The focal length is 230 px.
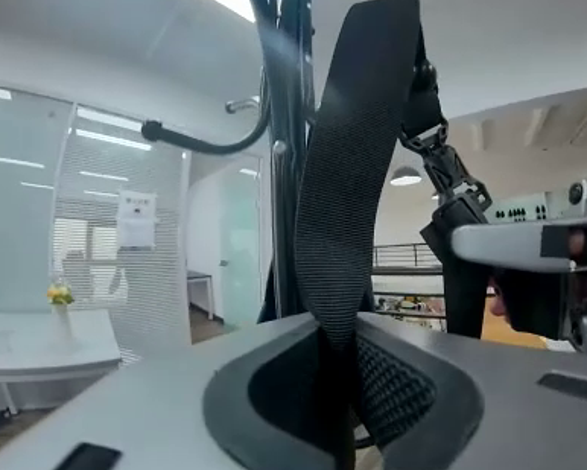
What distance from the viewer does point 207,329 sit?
3048mm

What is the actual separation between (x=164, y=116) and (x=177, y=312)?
1.675m

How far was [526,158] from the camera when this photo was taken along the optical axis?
9.066 ft

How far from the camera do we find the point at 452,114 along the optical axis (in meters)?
1.243

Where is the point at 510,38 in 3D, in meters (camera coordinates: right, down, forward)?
(1.502, -1.366, 0.802)

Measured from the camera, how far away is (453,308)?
17.4 cm

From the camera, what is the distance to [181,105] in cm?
181.3

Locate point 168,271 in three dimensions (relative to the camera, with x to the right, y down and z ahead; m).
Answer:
(-1.059, 0.324, 1.889)

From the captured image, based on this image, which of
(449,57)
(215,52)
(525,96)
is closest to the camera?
(525,96)

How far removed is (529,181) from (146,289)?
228.82 inches

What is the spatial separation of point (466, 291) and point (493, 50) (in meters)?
1.990

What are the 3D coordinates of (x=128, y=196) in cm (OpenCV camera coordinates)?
(-129.6, -25.4, 163.2)

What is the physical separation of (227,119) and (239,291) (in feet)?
6.482

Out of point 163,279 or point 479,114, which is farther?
point 163,279

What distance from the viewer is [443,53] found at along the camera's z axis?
47.03 inches

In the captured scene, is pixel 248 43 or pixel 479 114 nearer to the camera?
pixel 479 114

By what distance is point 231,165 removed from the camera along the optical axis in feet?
8.394

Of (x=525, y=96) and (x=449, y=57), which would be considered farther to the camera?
(x=449, y=57)

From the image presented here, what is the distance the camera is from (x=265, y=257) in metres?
2.523

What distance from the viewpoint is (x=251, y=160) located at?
2429mm

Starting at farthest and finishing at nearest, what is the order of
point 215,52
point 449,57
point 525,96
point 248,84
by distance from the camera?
point 248,84
point 215,52
point 449,57
point 525,96

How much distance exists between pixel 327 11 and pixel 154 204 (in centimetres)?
228.4

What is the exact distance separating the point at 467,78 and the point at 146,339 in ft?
10.772
